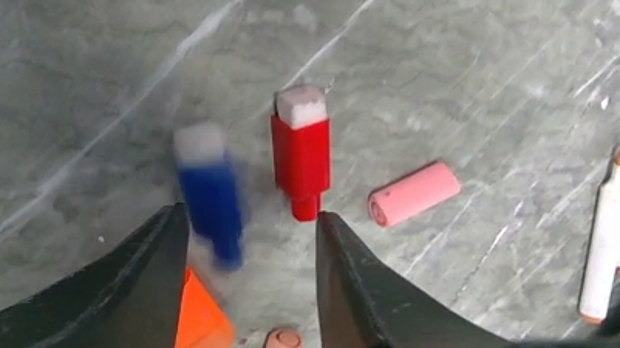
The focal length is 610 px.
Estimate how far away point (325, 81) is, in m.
0.174
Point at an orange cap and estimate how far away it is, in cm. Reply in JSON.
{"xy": [198, 330], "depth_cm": 17.7}
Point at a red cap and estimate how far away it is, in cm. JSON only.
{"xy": [300, 152], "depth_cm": 16.6}
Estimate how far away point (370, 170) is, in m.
0.200
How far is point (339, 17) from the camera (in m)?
0.167
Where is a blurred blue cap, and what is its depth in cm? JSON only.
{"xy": [209, 197], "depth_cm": 16.8}
